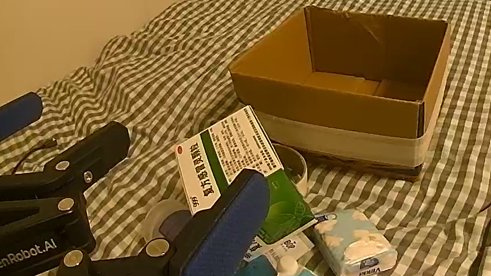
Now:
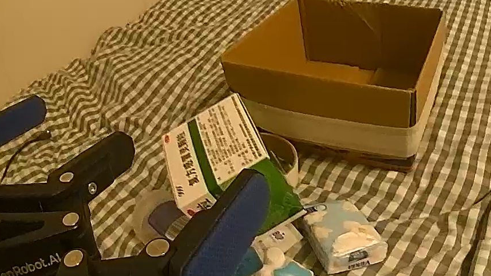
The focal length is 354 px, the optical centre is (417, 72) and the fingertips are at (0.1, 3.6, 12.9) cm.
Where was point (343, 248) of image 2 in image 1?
[354, 255]
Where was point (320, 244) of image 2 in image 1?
[331, 252]
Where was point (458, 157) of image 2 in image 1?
[464, 166]
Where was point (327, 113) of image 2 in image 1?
[335, 123]
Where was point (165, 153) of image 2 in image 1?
[176, 162]
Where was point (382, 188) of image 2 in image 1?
[390, 197]
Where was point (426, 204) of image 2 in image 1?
[433, 213]
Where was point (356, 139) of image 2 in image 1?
[364, 149]
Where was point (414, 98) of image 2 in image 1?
[421, 109]
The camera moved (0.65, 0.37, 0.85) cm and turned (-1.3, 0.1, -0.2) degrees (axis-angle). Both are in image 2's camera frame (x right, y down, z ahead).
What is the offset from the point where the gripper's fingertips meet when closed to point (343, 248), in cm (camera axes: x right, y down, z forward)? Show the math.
In image 1: (354, 255)
Lens distortion: too large to triangulate
Depth ≈ 23.5 cm
Right of the camera ≈ -5.5 cm
Down from the camera ≈ 13.0 cm
From the fingertips = (right, down, depth) - fingertips = (-5.5, 13.0, 23.5) - (0.1, 3.6, 12.9) = (-5.6, 9.4, 10.6) cm
Would the fingertips close on that exact spot? no
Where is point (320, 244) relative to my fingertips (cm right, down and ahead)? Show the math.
In image 1: (331, 252)
Lens distortion: too large to triangulate
Depth ≈ 23.9 cm
Right of the camera ≈ -7.4 cm
Down from the camera ≈ 13.1 cm
From the fingertips = (right, down, depth) - fingertips = (-7.4, 13.1, 23.9) - (0.1, 3.6, 12.9) = (-7.5, 9.5, 11.0) cm
Would the fingertips close on that exact spot? no
